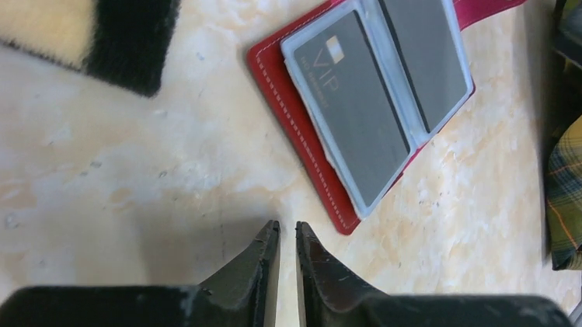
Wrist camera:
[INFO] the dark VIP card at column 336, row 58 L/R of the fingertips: right
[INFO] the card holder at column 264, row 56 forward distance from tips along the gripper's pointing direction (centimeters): 5
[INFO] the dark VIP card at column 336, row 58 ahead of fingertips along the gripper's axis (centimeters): 7
